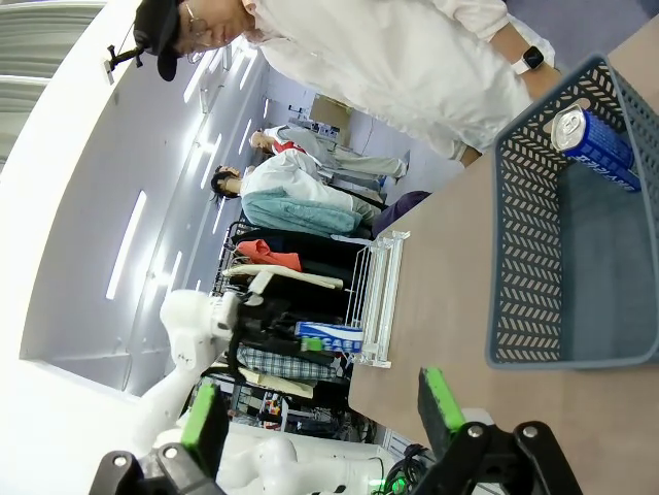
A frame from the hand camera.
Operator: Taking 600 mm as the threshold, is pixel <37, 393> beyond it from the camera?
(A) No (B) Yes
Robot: B
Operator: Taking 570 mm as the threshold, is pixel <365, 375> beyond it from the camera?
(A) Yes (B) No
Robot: A
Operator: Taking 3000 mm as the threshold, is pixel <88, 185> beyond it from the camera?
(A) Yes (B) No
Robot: B
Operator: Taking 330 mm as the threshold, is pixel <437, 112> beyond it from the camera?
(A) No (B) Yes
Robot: B
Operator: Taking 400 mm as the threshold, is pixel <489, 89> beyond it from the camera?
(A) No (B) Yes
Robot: B
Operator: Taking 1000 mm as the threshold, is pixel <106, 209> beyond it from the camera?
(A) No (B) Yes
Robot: B
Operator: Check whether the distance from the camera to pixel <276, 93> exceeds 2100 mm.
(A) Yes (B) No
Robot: A
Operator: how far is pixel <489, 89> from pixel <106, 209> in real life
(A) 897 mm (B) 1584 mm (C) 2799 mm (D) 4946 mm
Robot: C
